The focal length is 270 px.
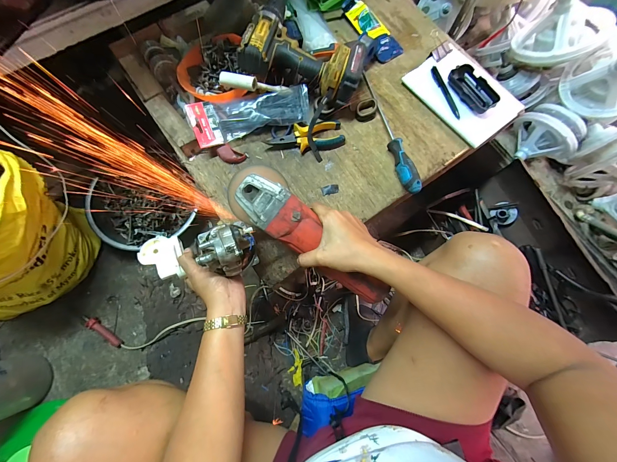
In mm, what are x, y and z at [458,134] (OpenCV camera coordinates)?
(301, -194, 534)

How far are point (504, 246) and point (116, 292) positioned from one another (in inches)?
36.52

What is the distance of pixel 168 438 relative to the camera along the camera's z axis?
1.037ft

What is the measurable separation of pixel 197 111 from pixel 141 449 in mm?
505

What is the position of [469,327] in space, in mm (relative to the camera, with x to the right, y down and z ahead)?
(177, 106, 291)

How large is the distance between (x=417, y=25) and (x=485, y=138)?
32.6cm

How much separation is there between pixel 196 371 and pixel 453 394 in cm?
34.7

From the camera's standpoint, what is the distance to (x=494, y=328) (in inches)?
11.13

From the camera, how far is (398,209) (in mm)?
843

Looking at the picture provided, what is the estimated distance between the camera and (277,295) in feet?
2.54

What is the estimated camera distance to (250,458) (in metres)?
0.37

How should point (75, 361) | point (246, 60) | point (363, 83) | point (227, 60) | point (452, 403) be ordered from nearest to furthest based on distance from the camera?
point (452, 403) < point (246, 60) < point (227, 60) < point (363, 83) < point (75, 361)

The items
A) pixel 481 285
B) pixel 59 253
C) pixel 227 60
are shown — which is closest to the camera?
pixel 481 285

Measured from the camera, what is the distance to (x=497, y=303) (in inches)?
11.58

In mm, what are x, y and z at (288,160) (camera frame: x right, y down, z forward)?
(-40, -138, 523)

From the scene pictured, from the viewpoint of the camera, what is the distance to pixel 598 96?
22.52 inches

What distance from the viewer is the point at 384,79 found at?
0.57 meters

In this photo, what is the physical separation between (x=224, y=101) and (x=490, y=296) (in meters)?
0.52

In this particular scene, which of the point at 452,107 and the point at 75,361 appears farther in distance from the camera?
the point at 75,361

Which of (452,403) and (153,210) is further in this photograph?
(153,210)

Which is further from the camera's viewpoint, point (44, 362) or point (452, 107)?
point (44, 362)

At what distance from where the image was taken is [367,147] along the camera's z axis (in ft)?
1.75

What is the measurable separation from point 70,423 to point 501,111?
832mm
